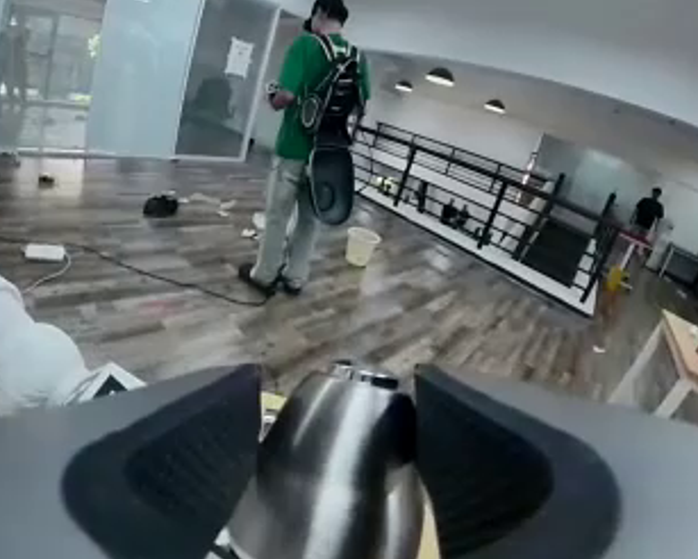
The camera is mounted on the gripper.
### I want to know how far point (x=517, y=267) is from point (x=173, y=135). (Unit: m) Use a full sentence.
The segment joining point (x=517, y=267) and point (x=173, y=135) has a length of 4.50 metres.

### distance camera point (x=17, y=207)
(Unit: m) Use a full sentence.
Relative to the camera, point (x=17, y=207) sits at a depth of 1.86 metres.

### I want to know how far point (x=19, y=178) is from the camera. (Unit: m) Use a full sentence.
From the viewpoint of this photo, point (x=19, y=178) is 2.21 metres away.

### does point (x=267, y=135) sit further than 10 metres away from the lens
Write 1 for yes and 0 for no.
0

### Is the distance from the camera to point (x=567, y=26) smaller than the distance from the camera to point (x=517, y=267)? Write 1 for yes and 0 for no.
1

